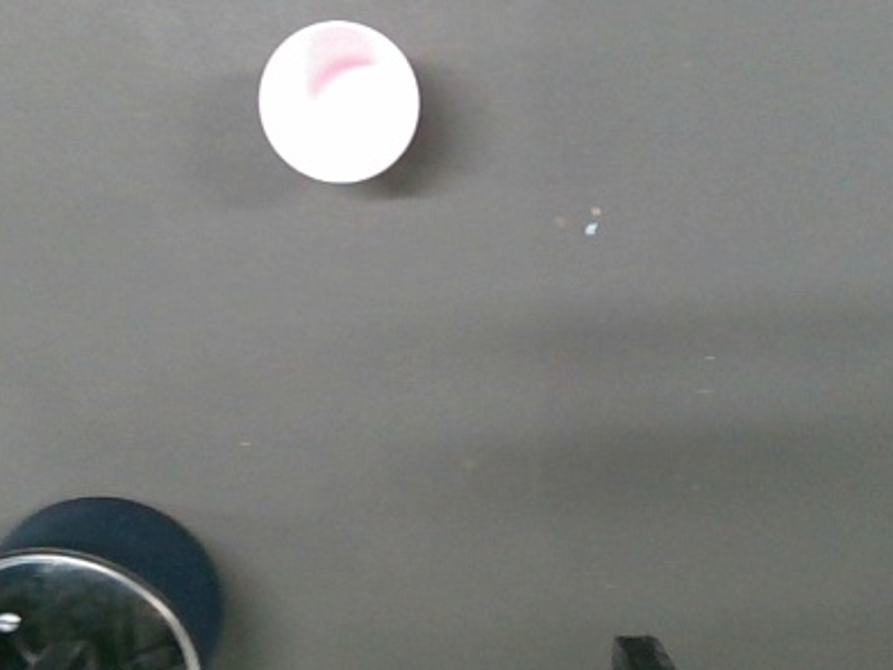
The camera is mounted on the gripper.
Question: What's the pink cup at <339, 101>'s width? Roughly is fine.
Answer: The pink cup at <339, 101>: about 8 cm.

Question: i need the depth for the pink cup at <339, 101>
Roughly is fine.
Answer: 50 cm or so.

